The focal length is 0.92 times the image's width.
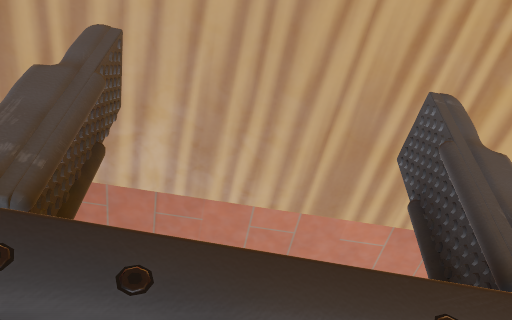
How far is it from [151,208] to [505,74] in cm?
140.8

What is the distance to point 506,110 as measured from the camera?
1.441 ft

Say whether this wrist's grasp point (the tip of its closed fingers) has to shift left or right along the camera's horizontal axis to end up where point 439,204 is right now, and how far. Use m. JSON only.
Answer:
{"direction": "right", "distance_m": 0.045}

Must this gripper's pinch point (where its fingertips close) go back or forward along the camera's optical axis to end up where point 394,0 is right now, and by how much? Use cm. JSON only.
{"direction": "forward", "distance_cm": 22.8}

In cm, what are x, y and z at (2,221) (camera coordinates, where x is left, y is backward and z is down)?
(3.4, -6.4, 0.8)

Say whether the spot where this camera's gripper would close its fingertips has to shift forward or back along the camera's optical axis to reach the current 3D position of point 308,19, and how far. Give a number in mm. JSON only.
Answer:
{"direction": "forward", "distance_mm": 239}

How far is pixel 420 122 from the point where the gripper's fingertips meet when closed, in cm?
4.8

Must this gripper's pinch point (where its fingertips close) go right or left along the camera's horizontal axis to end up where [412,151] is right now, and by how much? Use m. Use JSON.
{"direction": "right", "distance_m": 0.045}

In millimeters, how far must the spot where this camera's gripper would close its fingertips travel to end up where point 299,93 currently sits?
288

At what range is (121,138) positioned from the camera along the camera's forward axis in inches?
18.59

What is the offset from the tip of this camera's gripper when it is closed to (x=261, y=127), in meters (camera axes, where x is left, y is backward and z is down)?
(-0.001, -0.307, -0.012)

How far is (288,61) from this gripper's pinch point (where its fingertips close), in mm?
273

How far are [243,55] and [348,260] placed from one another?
4.988 feet

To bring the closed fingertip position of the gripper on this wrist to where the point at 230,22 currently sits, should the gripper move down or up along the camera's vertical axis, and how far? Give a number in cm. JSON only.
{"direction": "up", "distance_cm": 9.6}

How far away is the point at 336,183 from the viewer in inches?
19.69

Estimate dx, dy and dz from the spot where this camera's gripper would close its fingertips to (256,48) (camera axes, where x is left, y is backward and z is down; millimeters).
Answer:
(4, -257, -77)

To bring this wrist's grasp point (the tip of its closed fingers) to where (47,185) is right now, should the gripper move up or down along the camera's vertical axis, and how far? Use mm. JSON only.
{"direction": "down", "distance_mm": 25}

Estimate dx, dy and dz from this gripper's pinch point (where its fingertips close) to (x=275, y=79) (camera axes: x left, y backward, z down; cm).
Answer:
(-1.3, -27.4, -5.3)

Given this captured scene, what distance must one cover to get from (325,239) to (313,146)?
4.338ft

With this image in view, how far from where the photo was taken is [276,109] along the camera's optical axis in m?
0.446
